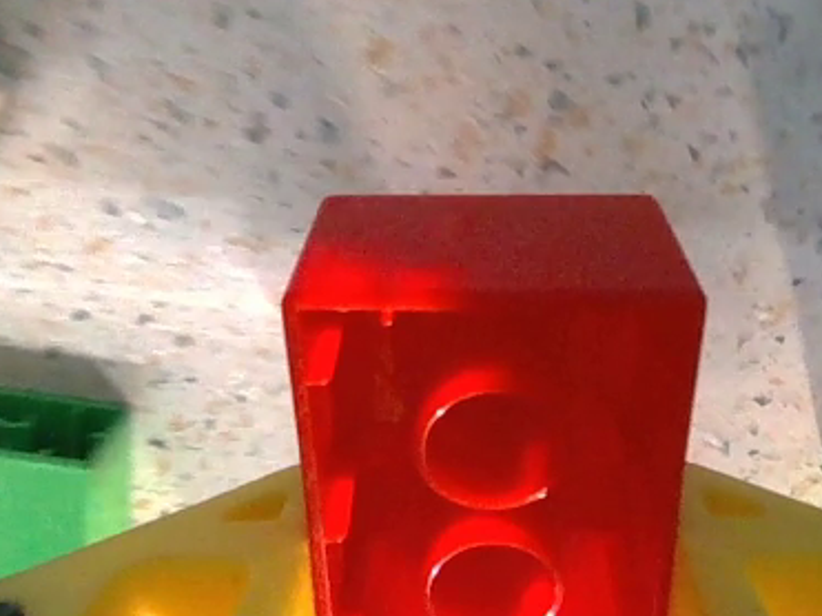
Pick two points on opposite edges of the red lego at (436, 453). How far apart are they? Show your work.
Physical size ≈ 3.0 cm
Edge pixels: (302, 453), (683, 453)
Size in the image = 683 - 302 = 381 px
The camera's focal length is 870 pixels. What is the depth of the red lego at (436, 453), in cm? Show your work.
Distance from the camera = focal length × physical size / size in the image = 870 × 3.0 / 381 = 6.9 cm
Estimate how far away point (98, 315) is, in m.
0.133
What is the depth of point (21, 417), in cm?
13.4
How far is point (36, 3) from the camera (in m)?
0.117
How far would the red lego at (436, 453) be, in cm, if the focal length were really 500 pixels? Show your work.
Distance from the camera = focal length × physical size / size in the image = 500 × 3.0 / 381 = 3.9 cm
